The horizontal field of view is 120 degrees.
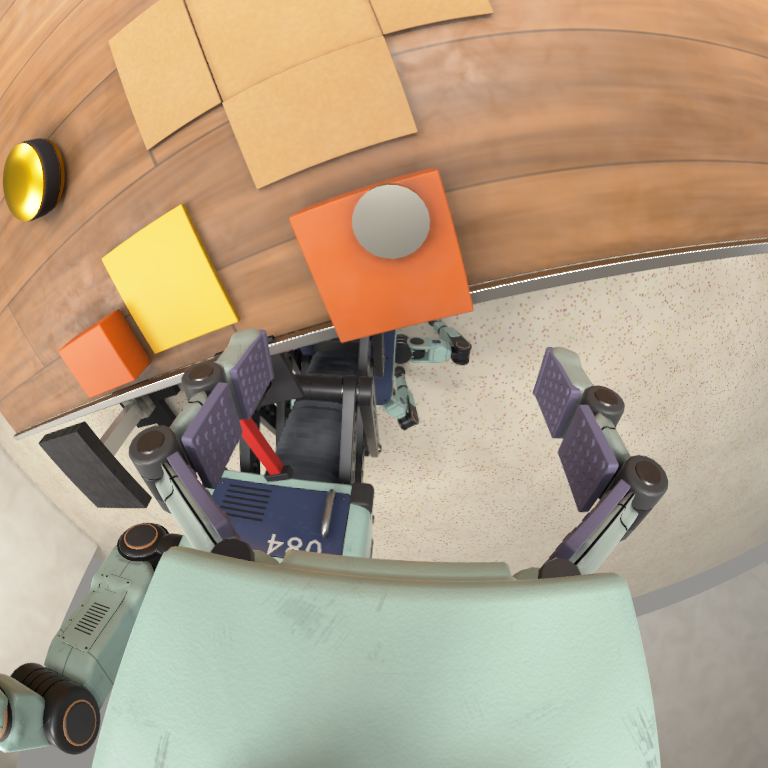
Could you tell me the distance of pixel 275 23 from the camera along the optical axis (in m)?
0.21

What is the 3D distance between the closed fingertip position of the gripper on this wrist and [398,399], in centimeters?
109.2

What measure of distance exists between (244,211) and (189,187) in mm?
70

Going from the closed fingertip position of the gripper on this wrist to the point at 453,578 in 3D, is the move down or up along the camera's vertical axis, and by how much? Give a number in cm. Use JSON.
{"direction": "down", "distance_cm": 4.0}

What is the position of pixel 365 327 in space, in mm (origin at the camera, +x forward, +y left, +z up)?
(340, 17, 53)

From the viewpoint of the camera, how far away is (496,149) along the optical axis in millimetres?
275

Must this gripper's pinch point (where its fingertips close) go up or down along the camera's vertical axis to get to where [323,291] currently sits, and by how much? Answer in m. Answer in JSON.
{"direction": "up", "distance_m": 0.074}

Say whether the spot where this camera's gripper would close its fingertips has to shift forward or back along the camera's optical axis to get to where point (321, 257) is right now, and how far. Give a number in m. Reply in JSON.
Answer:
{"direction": "forward", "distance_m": 0.162}

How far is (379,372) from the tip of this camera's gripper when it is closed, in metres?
0.86

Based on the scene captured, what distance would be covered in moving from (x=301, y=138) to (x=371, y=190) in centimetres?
10.4

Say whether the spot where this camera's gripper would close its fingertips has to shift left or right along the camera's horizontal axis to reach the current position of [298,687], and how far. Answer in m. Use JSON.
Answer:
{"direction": "left", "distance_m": 0.019}

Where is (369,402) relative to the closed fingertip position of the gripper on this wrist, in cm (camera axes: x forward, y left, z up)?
(46.5, 3.2, -4.0)

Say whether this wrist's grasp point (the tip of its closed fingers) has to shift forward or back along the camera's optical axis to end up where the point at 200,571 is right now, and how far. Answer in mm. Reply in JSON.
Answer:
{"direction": "back", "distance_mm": 94}

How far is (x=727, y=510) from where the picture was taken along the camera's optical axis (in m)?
2.06

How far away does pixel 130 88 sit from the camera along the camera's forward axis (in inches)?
8.96

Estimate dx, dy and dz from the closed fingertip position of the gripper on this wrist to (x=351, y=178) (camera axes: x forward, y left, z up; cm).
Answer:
(16.3, 3.8, 18.0)

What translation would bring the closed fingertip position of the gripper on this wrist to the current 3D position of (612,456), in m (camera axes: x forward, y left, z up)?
(-0.054, -0.054, -0.029)

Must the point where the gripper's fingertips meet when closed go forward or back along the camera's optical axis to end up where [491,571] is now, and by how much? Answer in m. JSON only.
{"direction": "back", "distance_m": 0.087}

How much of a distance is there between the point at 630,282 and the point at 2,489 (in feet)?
17.11

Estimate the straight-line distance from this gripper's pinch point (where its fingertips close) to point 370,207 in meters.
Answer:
0.17
